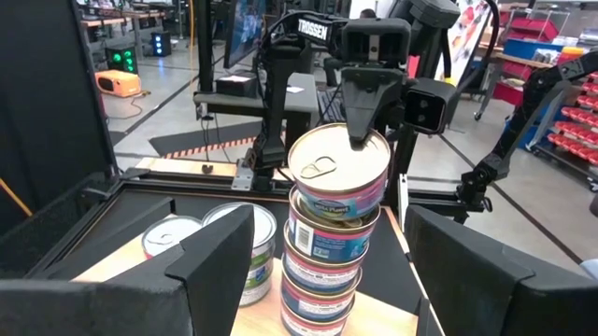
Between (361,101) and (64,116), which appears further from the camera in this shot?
(64,116)

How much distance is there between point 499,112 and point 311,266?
6275mm

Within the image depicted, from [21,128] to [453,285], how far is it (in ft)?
6.68

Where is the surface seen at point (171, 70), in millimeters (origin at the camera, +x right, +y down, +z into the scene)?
(-2425, -1883, 5609)

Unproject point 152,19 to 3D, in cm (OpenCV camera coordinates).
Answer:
(-267.6, -274.2, 539.2)

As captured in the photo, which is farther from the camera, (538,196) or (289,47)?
(538,196)

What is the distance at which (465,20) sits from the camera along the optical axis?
4.76 m

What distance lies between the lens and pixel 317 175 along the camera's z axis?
0.805 ft

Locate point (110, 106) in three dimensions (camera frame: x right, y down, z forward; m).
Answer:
(-2.483, -0.841, 3.904)

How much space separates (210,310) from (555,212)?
3590 mm

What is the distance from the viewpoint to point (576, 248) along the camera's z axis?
7.615ft

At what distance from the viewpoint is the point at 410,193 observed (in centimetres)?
92.0

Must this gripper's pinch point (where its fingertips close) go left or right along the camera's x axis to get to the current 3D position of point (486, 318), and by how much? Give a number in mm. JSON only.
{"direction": "right", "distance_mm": 31}

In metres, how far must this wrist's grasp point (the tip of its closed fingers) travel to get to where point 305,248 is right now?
0.17

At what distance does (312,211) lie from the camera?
26.1 cm

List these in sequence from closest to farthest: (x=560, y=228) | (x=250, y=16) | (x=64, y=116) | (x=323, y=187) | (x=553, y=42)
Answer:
(x=323, y=187) → (x=250, y=16) → (x=64, y=116) → (x=560, y=228) → (x=553, y=42)

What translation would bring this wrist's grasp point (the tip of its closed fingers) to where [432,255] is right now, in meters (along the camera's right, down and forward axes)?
(0.028, 0.006, -0.021)

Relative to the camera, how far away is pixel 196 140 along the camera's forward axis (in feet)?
10.67

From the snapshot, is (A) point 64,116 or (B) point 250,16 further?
(A) point 64,116

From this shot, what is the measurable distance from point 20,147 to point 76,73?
47.9cm

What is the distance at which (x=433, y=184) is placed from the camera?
9.861 ft

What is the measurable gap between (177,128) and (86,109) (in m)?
1.75

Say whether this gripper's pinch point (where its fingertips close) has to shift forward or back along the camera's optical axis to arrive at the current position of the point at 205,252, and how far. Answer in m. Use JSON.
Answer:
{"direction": "back", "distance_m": 0.038}

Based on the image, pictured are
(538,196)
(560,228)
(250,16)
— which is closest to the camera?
(250,16)

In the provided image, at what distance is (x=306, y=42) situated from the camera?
2.031 ft

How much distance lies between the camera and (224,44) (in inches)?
44.52

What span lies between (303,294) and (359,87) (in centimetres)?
21.1
